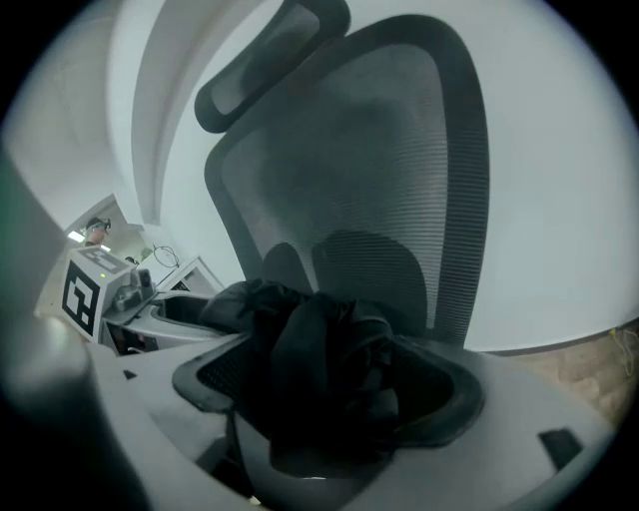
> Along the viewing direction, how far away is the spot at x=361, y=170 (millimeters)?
167 millimeters
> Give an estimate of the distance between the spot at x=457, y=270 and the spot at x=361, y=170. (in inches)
6.2 inches
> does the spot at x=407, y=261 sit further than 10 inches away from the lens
no
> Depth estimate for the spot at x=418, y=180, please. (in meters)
0.136 meters
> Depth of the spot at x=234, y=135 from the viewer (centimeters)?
24.0 centimeters
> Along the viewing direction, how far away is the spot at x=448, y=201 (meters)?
0.123 meters
